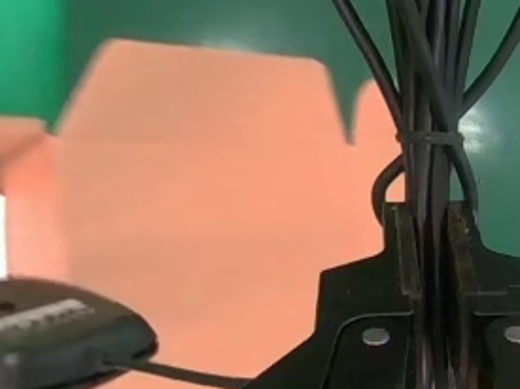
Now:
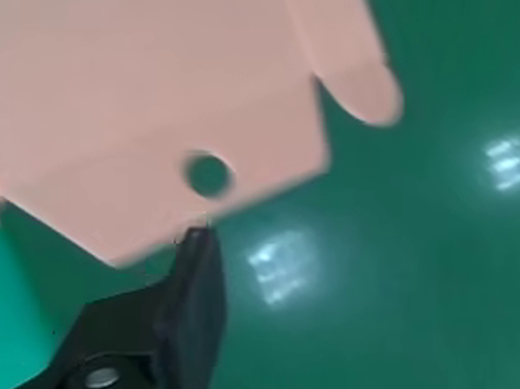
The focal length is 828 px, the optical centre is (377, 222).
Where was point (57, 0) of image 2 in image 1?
out of view
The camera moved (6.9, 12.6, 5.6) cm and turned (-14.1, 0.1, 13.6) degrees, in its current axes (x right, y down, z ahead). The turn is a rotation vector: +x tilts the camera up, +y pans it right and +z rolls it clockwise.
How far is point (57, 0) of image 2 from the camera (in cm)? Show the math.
Match in image 1: out of view, so can't triangulate
Estimated depth ≈ 34.7 cm
